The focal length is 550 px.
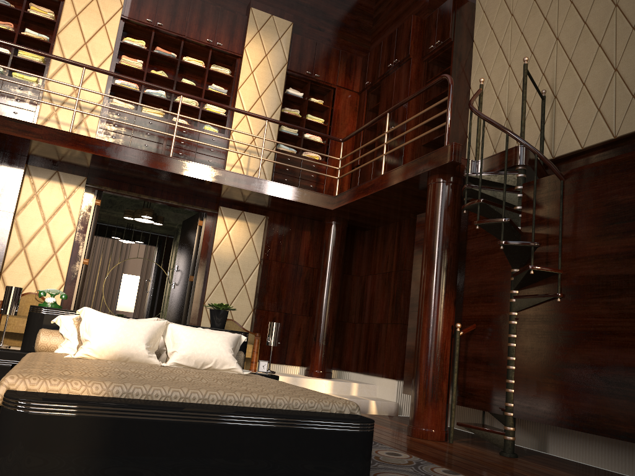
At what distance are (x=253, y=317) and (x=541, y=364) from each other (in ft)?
11.7

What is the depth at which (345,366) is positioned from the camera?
6925 mm

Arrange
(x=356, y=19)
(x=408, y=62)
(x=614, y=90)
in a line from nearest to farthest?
(x=614, y=90), (x=408, y=62), (x=356, y=19)

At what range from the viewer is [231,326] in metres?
6.35

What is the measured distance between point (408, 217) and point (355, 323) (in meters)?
1.63

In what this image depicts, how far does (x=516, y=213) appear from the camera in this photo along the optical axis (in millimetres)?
4296

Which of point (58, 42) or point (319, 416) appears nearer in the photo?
point (319, 416)

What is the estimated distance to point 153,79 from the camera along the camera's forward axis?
267 inches

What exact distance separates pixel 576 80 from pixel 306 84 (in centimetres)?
376

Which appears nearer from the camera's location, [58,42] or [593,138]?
[593,138]

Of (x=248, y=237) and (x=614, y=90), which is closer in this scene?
(x=614, y=90)

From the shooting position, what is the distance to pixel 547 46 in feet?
17.0

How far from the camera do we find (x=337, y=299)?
6.60 metres

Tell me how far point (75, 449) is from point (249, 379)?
4.22ft

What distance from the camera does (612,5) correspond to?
459 centimetres

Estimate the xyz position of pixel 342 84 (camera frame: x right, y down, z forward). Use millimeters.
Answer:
(349, -2131, 7635)

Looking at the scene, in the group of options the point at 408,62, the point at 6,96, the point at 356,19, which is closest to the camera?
the point at 6,96

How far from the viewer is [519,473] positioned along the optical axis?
3.36 meters

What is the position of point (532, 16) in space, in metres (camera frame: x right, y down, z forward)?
(2.14, -2.20, 5.46)

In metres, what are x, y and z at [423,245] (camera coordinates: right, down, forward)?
(0.92, 0.06, 4.78)

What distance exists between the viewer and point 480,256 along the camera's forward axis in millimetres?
4649

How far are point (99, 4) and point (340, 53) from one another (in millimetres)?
3144

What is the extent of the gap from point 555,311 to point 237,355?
7.46ft
